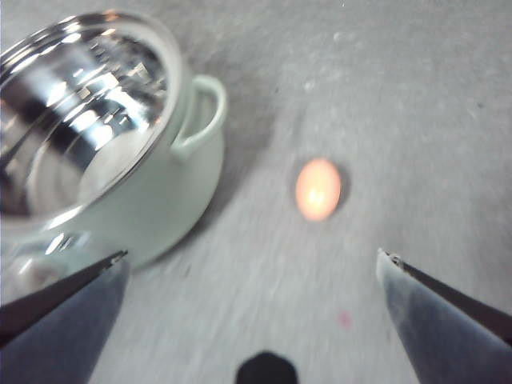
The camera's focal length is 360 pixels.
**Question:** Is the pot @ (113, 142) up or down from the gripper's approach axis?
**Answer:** Down.

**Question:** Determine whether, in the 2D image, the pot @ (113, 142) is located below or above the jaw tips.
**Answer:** Above.

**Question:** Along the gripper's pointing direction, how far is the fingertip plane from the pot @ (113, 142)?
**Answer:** About 30.6 cm.

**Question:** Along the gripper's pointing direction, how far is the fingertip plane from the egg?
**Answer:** About 20.4 cm.

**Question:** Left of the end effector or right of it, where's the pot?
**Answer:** Left.

